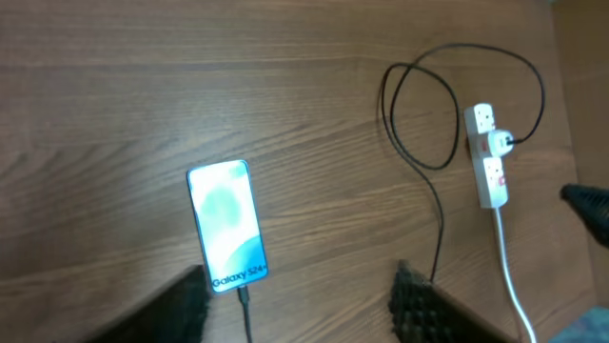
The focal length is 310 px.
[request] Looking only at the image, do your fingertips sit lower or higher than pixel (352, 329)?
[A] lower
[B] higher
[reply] [B]
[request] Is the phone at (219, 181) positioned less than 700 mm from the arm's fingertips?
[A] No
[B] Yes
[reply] [B]
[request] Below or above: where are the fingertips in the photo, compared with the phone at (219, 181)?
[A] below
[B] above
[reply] [A]
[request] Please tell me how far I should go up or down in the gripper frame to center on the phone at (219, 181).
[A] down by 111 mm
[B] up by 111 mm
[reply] [A]
